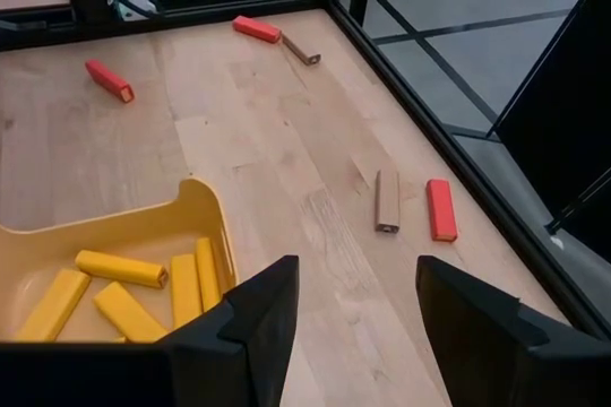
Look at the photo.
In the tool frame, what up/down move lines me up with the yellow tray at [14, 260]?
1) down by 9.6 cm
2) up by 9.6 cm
1

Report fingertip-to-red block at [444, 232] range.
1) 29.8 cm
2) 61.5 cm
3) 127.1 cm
1

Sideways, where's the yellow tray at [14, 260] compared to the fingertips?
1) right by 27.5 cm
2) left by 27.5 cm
2

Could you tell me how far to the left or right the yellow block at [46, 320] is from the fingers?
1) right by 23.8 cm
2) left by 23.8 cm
2

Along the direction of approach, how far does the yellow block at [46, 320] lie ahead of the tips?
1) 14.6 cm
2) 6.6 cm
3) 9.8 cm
1

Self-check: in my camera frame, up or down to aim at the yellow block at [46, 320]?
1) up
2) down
2

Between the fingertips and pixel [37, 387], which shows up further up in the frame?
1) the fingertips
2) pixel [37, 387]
1

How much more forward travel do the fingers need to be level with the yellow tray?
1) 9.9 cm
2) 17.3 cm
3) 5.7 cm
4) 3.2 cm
2

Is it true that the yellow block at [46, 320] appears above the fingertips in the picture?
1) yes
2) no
2

